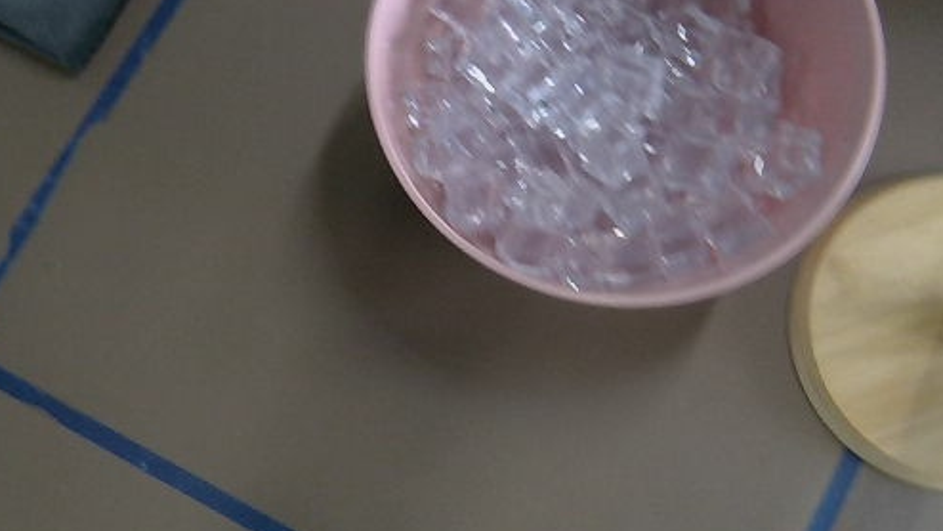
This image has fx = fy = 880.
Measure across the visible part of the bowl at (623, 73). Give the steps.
Actual span ≈ 19.9 cm
Opposite edges: (365, 73), (884, 73)
Apparent span = 884 - 365 = 519 px
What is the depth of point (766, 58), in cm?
37.8
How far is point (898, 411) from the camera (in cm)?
40.3
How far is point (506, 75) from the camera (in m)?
0.381
